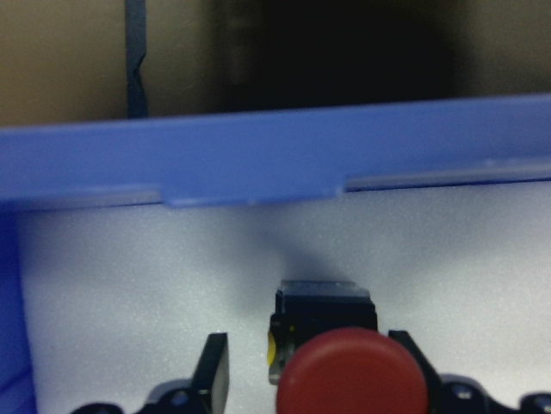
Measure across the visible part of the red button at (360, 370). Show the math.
Physical span ≈ 4.3 cm
Endpoints: (283, 370), (421, 370)
Apparent span = 421 - 283 = 138 px
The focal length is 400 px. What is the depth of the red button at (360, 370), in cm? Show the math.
Distance from the camera = focal length × physical span / apparent span = 400 × 4.3 / 138 = 12.5 cm
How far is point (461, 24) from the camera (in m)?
0.202
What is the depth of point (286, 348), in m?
0.169
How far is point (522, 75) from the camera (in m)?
0.204
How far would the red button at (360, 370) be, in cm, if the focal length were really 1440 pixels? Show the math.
Distance from the camera = focal length × physical span / apparent span = 1440 × 4.3 / 138 = 44.9 cm
